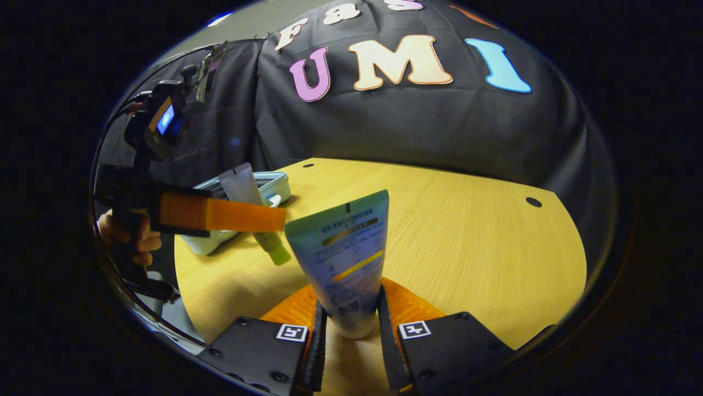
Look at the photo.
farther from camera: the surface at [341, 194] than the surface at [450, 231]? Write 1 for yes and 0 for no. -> 1
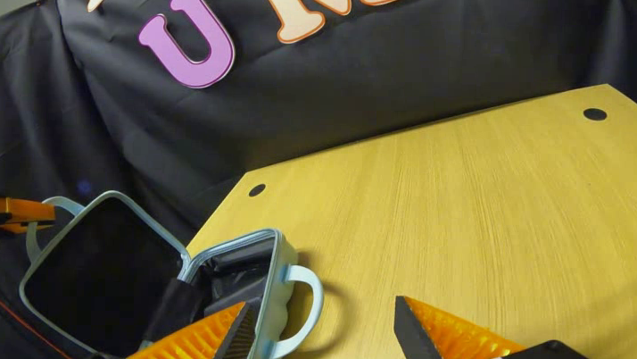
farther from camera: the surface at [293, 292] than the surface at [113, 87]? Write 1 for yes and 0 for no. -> 0
